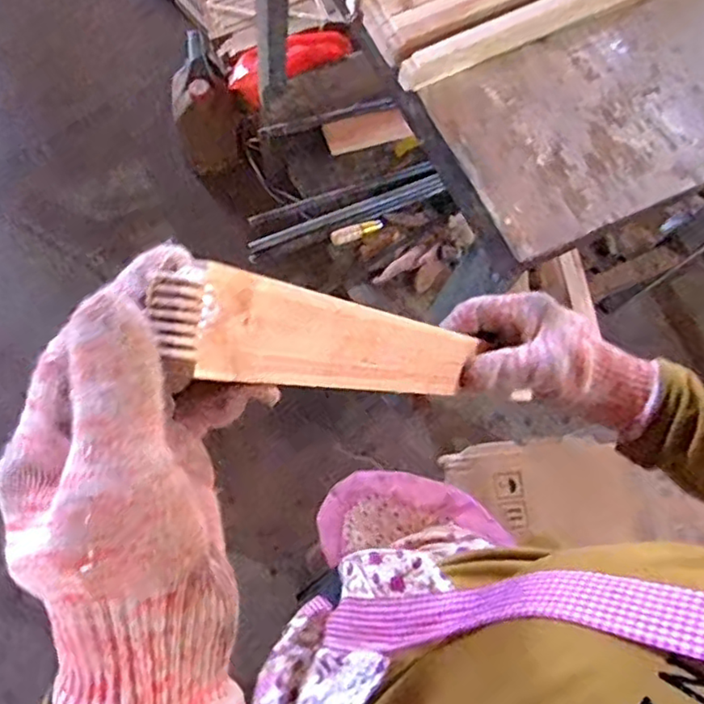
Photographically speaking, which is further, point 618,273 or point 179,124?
point 179,124

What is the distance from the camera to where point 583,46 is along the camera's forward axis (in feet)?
2.377

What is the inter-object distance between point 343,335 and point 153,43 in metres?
2.040

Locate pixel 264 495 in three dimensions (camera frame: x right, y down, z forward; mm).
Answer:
(-197, 314, 1367)

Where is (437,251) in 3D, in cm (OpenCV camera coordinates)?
(15.0, -18.2, 113.9)

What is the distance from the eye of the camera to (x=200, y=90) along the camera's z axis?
1.308 metres

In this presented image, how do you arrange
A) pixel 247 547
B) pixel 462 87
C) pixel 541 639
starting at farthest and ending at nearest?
pixel 247 547 → pixel 462 87 → pixel 541 639

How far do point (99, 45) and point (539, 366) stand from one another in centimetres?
196.5

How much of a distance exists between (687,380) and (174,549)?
1.164ft

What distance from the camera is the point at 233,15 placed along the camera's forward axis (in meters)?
1.396

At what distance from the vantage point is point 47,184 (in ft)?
4.960

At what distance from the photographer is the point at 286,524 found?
4.486 feet

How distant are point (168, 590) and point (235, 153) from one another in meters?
1.401

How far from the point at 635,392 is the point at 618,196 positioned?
0.309 meters

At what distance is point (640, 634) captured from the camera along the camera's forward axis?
7.81 inches

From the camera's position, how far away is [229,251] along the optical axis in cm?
161.0

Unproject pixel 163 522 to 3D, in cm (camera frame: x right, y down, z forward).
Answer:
(-5.6, 5.0, 18.0)

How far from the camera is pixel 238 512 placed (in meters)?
1.378

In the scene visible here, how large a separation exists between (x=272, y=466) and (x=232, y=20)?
1014mm

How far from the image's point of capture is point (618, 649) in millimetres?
200

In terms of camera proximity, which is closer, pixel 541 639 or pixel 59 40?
pixel 541 639

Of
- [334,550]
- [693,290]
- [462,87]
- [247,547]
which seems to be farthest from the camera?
[693,290]

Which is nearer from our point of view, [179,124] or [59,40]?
[179,124]
